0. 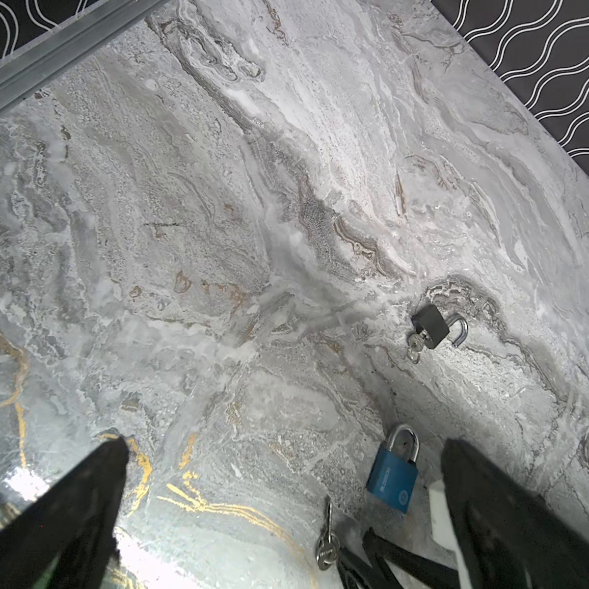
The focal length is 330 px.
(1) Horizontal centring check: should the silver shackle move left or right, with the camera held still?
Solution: left
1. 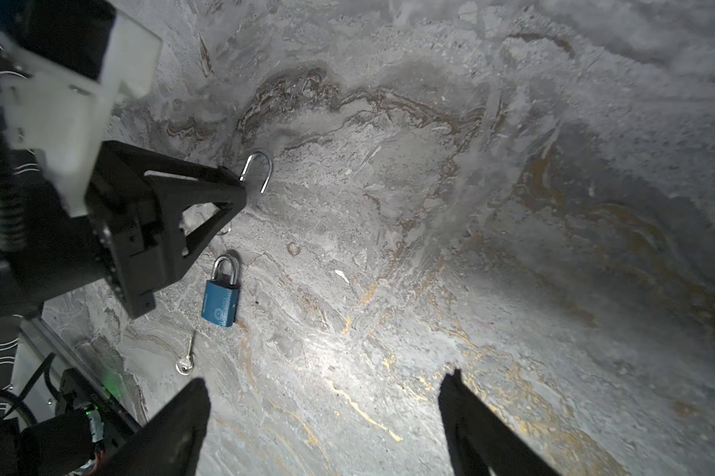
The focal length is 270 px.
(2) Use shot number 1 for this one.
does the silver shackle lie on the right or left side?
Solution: left
